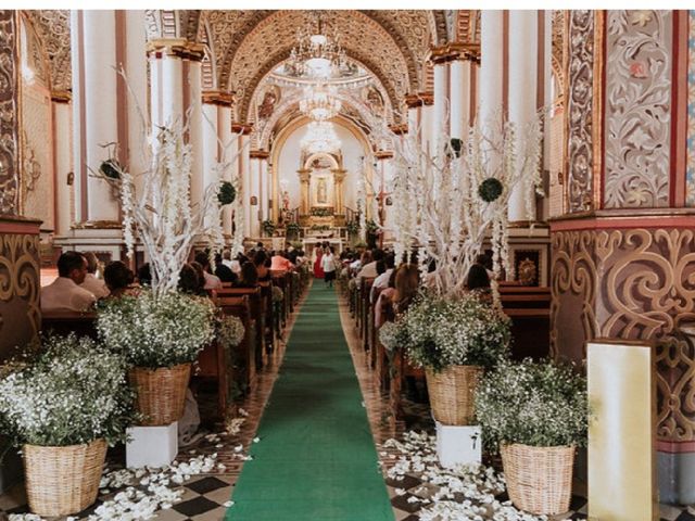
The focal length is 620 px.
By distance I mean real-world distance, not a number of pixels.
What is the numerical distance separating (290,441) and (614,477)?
7.48 ft

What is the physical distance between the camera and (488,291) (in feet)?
16.6

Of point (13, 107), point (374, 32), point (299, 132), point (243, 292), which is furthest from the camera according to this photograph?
point (299, 132)

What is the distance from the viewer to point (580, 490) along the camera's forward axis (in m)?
3.60

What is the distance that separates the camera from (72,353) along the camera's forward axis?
354 centimetres

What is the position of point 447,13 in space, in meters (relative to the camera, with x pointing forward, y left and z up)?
(12.56, -2.03, 5.00)

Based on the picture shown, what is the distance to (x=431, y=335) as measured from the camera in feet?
13.2

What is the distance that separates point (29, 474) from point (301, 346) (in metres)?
5.44

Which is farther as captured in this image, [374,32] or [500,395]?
[374,32]

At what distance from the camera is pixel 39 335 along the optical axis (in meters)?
4.16

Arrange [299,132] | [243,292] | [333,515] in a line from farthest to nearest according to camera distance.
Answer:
[299,132] > [243,292] > [333,515]

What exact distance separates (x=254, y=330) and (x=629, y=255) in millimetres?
4412

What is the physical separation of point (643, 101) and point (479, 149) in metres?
1.06

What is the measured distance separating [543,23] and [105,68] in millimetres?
5766

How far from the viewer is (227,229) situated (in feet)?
54.8

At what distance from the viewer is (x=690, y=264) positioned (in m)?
3.44

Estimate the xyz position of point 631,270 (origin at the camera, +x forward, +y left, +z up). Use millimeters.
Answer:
(3510, -1606, -58)

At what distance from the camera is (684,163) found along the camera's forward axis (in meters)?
3.42

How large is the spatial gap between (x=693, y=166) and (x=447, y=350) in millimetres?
1746

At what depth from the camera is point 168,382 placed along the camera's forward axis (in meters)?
4.05

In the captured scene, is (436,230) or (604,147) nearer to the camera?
(604,147)

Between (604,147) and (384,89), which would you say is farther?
(384,89)

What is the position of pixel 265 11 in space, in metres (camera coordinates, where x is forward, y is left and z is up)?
(17.77, 2.35, 7.13)
